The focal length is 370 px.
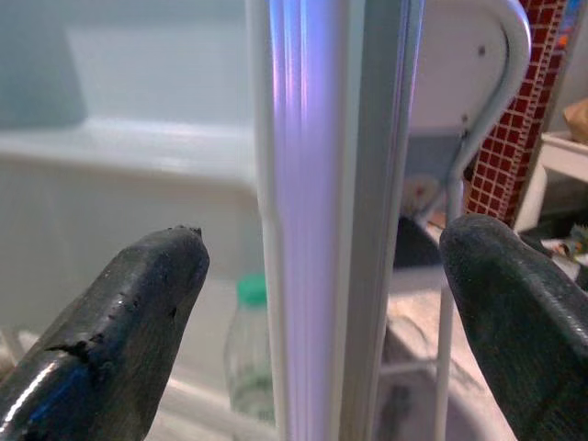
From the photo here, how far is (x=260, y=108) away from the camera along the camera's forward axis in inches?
6.54

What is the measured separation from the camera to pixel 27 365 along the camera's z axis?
0.175 ft

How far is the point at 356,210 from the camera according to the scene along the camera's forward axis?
0.253m

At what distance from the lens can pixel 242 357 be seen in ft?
1.086

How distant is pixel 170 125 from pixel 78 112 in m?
0.096

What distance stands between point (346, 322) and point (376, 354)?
4.3 cm

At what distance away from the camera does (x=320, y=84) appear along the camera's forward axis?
185 mm

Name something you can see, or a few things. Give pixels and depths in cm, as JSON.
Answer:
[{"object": "bottle", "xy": [250, 354], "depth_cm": 32.3}]

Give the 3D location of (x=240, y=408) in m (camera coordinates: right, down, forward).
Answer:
(-0.048, 0.180, 0.344)

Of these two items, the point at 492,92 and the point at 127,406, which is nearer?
the point at 127,406

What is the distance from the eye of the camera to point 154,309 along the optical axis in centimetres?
6.9

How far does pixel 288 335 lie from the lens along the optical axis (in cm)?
24.0

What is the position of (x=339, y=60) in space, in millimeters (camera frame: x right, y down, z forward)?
(25, -82, 191)

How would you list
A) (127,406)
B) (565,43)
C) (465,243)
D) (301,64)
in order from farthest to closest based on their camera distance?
1. (565,43)
2. (301,64)
3. (465,243)
4. (127,406)

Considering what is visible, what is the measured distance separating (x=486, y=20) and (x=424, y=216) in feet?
1.160

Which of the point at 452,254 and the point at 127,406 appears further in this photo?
the point at 452,254

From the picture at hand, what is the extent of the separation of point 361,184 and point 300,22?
0.115 m

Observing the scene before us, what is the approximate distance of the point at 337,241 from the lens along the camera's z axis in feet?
0.804
